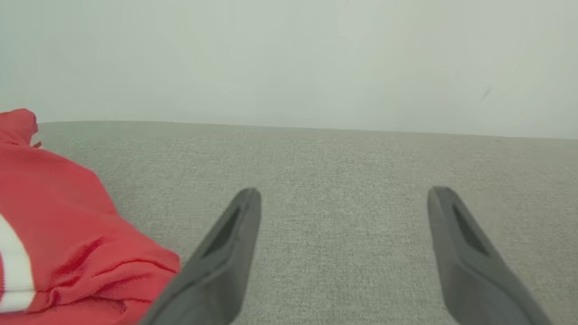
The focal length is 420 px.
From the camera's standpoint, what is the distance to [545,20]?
53.9 cm

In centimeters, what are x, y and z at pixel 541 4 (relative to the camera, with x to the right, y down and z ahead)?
(34.2, -21.6, 53.0)

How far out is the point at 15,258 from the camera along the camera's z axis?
18.9 cm

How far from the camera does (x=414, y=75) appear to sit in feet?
1.913

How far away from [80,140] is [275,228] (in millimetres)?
244

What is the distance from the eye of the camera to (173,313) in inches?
2.83

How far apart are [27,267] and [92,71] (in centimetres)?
47.9

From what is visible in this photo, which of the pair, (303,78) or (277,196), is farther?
(303,78)

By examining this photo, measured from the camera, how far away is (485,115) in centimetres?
60.1

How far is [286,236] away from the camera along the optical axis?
27.3 cm

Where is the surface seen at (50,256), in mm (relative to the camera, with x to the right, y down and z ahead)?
(-108, 43, 197)

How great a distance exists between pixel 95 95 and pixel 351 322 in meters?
0.540

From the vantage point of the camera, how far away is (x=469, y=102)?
59.4 centimetres

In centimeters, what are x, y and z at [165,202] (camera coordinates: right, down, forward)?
(-8.8, 2.9, 31.1)

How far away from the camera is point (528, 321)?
0.207 ft

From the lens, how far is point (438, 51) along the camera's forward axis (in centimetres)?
56.7

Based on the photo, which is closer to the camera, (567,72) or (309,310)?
(309,310)

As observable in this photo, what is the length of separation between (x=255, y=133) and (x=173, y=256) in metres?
0.237

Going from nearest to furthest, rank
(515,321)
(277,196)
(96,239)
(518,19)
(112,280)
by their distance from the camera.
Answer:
(515,321)
(112,280)
(96,239)
(277,196)
(518,19)

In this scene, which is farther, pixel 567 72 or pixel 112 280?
pixel 567 72

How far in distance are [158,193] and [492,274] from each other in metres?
0.282

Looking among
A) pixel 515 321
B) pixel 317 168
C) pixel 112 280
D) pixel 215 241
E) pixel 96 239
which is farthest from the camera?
pixel 317 168

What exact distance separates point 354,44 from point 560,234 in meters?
0.384
